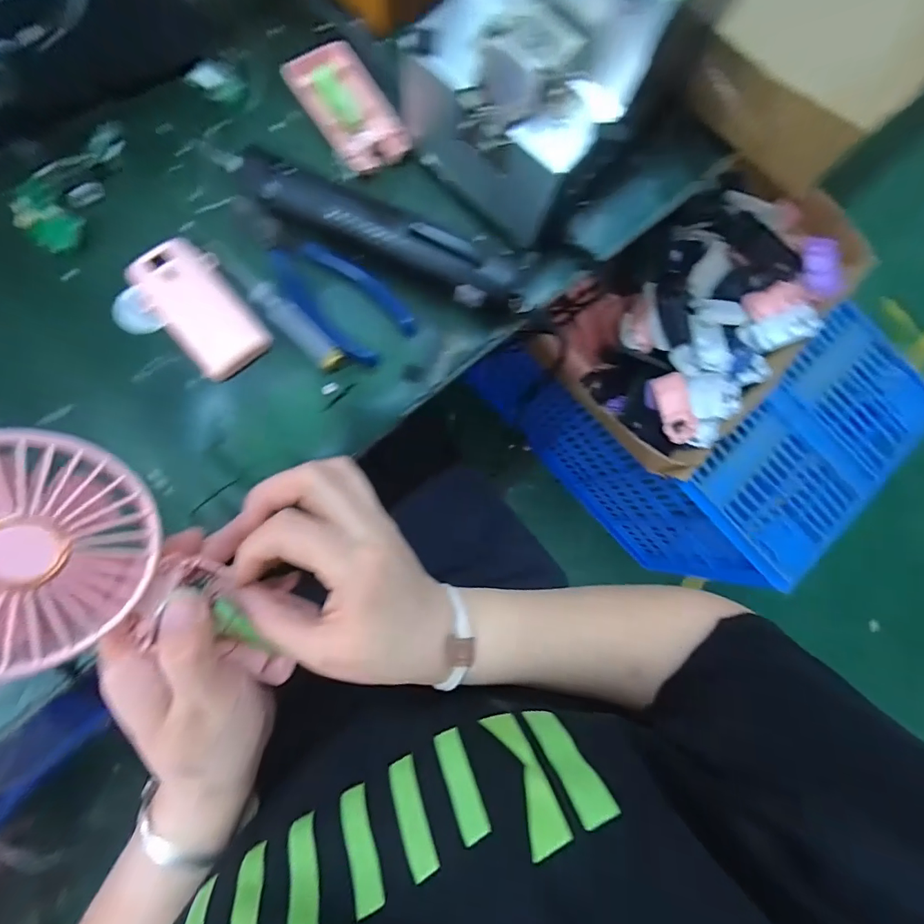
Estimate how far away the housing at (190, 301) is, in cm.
30.1
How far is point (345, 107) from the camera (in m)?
0.33
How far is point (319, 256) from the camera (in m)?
0.31
